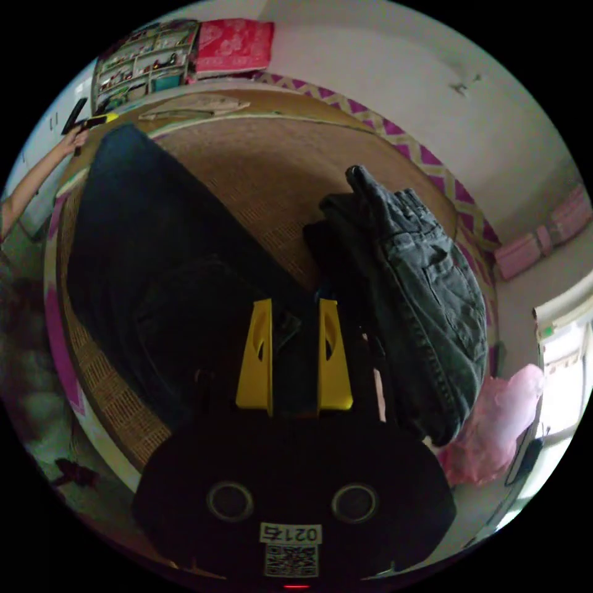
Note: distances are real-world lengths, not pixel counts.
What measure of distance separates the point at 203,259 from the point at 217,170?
0.246 m

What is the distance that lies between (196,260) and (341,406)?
0.252m

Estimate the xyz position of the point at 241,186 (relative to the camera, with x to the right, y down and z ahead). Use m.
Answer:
(-0.119, -0.235, 0.304)

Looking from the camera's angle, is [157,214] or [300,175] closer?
[157,214]

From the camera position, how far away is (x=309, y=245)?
0.286 meters

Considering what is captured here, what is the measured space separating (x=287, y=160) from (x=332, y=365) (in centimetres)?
52.3

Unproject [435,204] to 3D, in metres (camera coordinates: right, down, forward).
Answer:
(0.776, -0.554, 0.727)

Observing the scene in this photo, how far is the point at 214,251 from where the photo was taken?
236mm

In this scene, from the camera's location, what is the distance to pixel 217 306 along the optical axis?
0.681ft

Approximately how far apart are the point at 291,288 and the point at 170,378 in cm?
19.0

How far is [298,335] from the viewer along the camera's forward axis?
22.1 cm

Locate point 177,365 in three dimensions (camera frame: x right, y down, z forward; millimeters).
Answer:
(-137, 71, 162)

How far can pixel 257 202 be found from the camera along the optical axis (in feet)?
0.984

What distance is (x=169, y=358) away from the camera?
16.1cm

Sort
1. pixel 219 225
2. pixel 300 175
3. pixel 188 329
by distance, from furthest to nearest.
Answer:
pixel 300 175
pixel 219 225
pixel 188 329

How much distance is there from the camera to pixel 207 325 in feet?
0.638

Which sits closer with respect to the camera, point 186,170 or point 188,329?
point 188,329

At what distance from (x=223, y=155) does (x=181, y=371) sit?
0.478 meters

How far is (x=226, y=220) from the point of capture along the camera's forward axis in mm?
260

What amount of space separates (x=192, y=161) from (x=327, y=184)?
347 millimetres

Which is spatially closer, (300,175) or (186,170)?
(186,170)

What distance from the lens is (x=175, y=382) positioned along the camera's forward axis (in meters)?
0.153

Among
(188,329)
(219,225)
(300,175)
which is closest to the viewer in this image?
(188,329)
